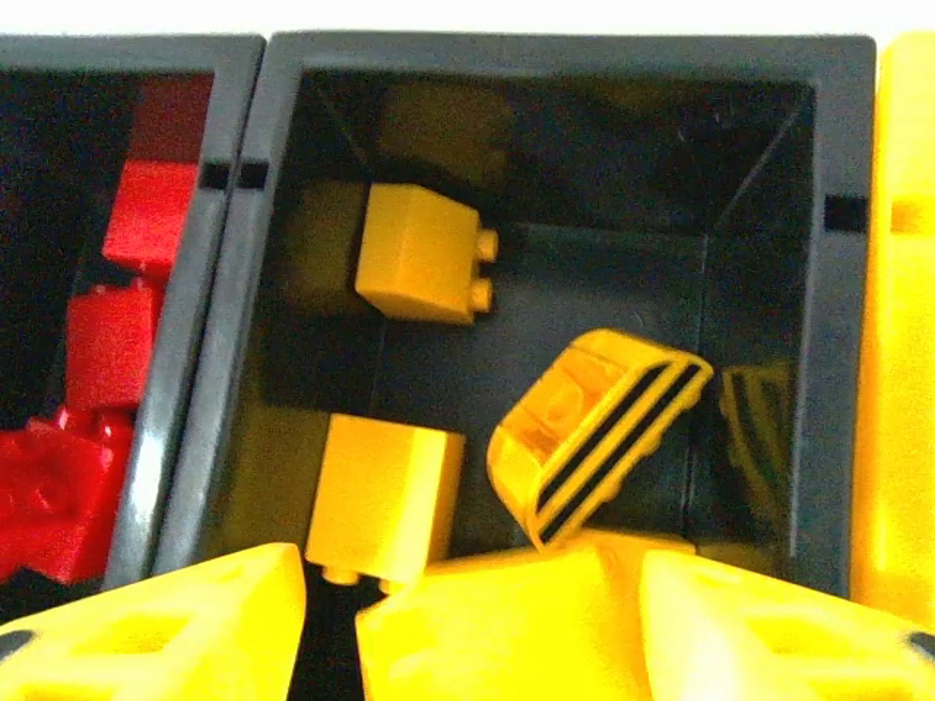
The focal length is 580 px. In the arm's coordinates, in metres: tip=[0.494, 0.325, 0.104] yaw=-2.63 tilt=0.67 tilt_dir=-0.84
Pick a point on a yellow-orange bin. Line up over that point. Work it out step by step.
Yellow-orange bin: pixel (902, 364)
Going straight down, the gripper lands at: (505, 548)
Gap right in the picture ≈ 0.069 m
Gap up in the picture ≈ 0.033 m
Picture right, in the arm's axes = (cos(yaw), sin(yaw)) = (cos(-2.63), sin(-2.63)) = (-0.872, -0.490)
Picture up, in the arm's axes = (-sin(yaw), cos(yaw)) = (0.490, -0.872)
Move = gap right × picture right + gap up × picture up = 0.069 × (-0.872, -0.490) + 0.033 × (0.490, -0.872) = (-0.044, -0.063) m
New position = tip + move = (0.494, 0.325) + (-0.044, -0.063) = (0.450, 0.262) m
Length of the move = √((-0.044)² + (-0.063)²) = 0.077 m
Lined up before the move (within 0.02 m)? 0.077 ≥ 0.02, so no
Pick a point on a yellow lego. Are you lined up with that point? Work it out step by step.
Yellow lego: pixel (497, 644)
Going straight down, the gripper lands at: (505, 548)
Gap right in the picture ≈ -0.001 m
Gap up in the picture ≈ -0.020 m
Picture right, in the arm's axes = (cos(yaw), sin(yaw)) = (cos(-2.63), sin(-2.63)) = (-0.872, -0.490)
Picture up, in the arm's axes = (-sin(yaw), cos(yaw)) = (0.490, -0.872)
Move = gap right × picture right + gap up × picture up = -0.001 × (-0.872, -0.490) + (-0.020) × (0.490, -0.872) = (-0.009, 0.018) m
New position = tip + move = (0.494, 0.325) + (-0.009, 0.018) = (0.485, 0.343) m
Length of the move = √((-0.009)² + 0.018²) = 0.02012 m
Lined up (within 0.02 m)? 0.02012 ≥ 0.02, so no
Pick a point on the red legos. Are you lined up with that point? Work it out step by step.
Red legos: pixel (88, 378)
Going straight down, the gripper lands at: (505, 548)
Gap right in the picture ≈ -0.136 m
Gap up in the picture ≈ 0.048 m
Picture right, in the arm's axes = (cos(yaw), sin(yaw)) = (cos(-2.63), sin(-2.63)) = (-0.872, -0.490)
Picture up, in the arm's axes = (-sin(yaw), cos(yaw)) = (0.490, -0.872)
Move = gap right × picture right + gap up × picture up = -0.136 × (-0.872, -0.490) + 0.048 × (0.490, -0.872) = (0.142, 0.025) m
New position = tip + move = (0.494, 0.325) + (0.142, 0.025) = (0.636, 0.350) m
Length of the move = √(0.142² + 0.025²) = 0.144 m
Lined up (within 0.02 m)? 0.144 ≥ 0.02, so no
